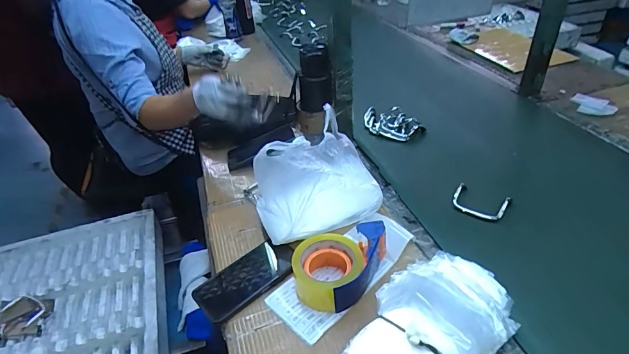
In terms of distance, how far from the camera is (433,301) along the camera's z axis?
0.457 metres

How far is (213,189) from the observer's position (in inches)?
32.15

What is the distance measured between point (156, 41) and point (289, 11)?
0.883m

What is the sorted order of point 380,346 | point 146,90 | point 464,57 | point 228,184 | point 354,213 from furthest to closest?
point 464,57 → point 146,90 → point 228,184 → point 354,213 → point 380,346

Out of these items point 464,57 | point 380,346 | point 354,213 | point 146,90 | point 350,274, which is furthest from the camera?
point 464,57

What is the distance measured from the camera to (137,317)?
77.5cm

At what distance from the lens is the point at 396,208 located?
0.714 m

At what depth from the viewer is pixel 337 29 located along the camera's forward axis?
2.466ft

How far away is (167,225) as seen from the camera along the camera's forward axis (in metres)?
1.737

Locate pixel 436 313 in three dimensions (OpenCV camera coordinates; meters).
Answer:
(0.145, 0.162, 0.453)

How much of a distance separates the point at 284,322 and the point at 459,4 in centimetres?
75.0

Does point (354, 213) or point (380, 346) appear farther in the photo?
point (354, 213)

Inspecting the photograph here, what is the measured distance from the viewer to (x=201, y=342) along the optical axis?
812 millimetres

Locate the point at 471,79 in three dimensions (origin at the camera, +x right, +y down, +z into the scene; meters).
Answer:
(0.492, -0.307, 1.199)

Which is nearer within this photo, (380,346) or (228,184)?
(380,346)

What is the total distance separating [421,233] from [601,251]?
298 millimetres

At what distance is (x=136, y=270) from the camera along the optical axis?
88.7 centimetres

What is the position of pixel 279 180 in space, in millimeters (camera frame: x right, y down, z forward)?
(-56, 6, 612)

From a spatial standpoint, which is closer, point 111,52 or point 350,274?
point 350,274

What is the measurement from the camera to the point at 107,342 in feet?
2.467

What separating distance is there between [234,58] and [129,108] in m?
0.569

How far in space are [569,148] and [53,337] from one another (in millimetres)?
1122

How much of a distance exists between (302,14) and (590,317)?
1565mm
